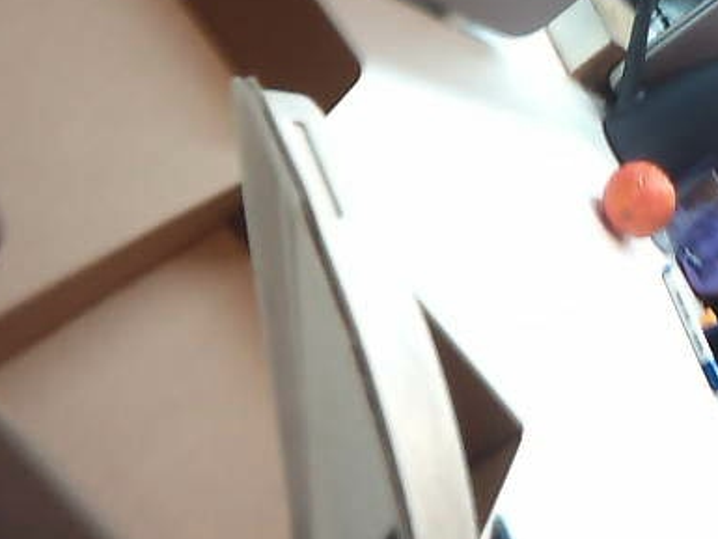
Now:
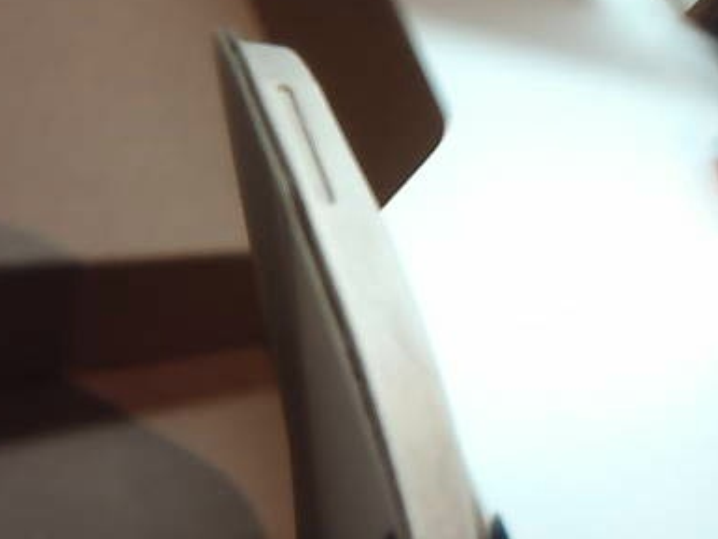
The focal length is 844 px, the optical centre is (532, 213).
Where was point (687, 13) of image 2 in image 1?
[572, 74]
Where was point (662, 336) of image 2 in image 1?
[538, 332]
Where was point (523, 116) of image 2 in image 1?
[437, 147]
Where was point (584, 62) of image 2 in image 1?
[487, 107]
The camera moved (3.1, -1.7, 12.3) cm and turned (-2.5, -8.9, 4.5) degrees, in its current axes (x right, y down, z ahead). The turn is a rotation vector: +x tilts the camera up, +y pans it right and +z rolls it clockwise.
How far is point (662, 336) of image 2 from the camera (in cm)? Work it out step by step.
Match in image 1: (538, 332)
Lens distortion: small
Corrected for the turn = (538, 332) rotated by (2.5, 8.9, -4.5) degrees = (678, 290)
Shift in y = 290 - 336 = -46 px
Pixels from centre = 290 - 213 = 77 px
Depth = (focal length × move down - pixels from centre × move ahead) / shift = (844 × (-1.7) - 77 × 12.3) / (-46) = (-1434.8 - 947.1) / (-46) = -2381.9 / (-46) = 51.8 cm
